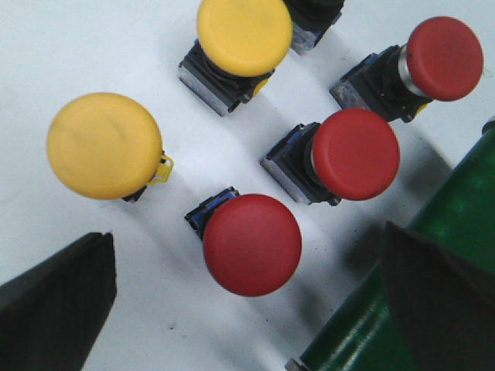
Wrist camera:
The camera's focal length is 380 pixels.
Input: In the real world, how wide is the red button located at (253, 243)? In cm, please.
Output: 3.7 centimeters
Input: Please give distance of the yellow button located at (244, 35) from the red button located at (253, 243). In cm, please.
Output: 8.0 centimeters
